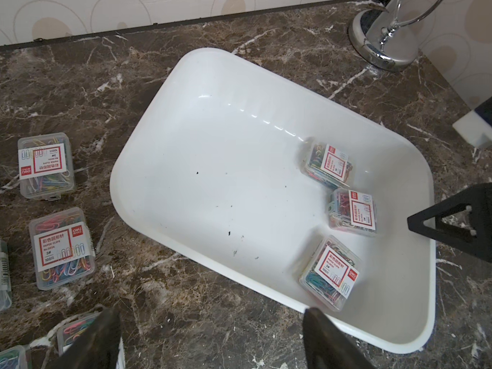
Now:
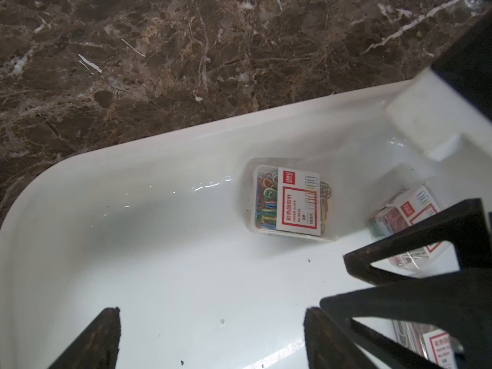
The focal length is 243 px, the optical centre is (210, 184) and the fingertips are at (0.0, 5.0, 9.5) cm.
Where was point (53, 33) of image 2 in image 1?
[117, 122]
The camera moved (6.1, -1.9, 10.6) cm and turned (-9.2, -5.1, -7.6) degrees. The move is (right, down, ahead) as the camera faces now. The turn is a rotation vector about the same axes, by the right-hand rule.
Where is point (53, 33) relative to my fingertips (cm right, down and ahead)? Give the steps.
Same point in image 1: (117, 122)
Lens distortion: small
Corrected for the turn = (117, 122) rotated by (9.2, 5.1, 7.6) degrees = (148, 70)
Disparity in x = 148 - 53 = 95 px
Pixels from centre = 148 - 210 = -62 px
Depth = (focal length * move right - pixels from centre * move ahead) / disparity = (243 * 6.1 - (-62) * 10.6) / 95 = (1482.3 - (-657.2)) / 95 = 2139.5 / 95 = 22.5 cm
Right of the camera ~ -14.6 cm
Down from the camera ~ -13.1 cm
From the fingertips = (right, down, depth) - fingertips = (-14.6, -13.1, 22.5) - (0.0, 5.0, 9.5) = (-14.6, -18.1, 13.0) cm
Would closing now pinch that exact spot? no
